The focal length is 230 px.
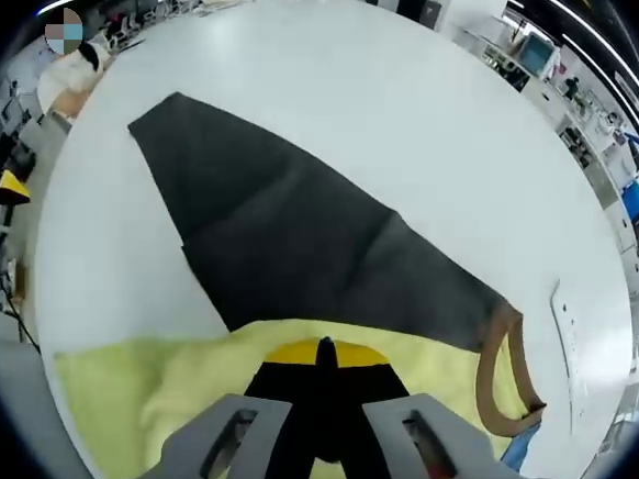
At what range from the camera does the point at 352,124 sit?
218 millimetres

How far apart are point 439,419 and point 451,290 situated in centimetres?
12.6

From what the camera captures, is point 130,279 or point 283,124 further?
point 283,124

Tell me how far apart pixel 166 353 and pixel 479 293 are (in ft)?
0.749

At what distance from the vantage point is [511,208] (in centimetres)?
19.6

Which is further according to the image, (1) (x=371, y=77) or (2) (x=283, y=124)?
(1) (x=371, y=77)

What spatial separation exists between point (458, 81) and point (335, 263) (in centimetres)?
44.7

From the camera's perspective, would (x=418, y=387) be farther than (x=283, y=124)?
No

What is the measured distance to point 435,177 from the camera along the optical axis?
0.652 ft

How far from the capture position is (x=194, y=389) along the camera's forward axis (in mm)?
106

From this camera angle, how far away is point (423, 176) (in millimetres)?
197

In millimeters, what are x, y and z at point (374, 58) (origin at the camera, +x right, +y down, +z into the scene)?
(93, -312, 304)

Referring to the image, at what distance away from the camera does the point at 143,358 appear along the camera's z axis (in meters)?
0.112

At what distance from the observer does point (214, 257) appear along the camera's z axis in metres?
0.151

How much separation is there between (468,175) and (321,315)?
0.207m

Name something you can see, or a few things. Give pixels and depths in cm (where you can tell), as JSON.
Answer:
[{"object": "table", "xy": [343, 73], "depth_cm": 26.7}, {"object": "white power strip", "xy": [568, 342]}, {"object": "person", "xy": [63, 67]}, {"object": "brown collar", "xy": [494, 364], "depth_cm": 12.6}]

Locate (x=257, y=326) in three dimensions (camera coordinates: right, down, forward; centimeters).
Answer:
(-3.7, 5.2, 12.8)

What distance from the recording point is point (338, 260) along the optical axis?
0.513 ft
